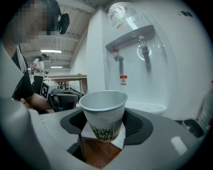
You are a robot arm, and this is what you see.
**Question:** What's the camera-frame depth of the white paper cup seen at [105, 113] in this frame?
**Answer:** about 4.9 cm

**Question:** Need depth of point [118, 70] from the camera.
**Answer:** about 25.0 cm

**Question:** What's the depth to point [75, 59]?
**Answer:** about 262.2 cm

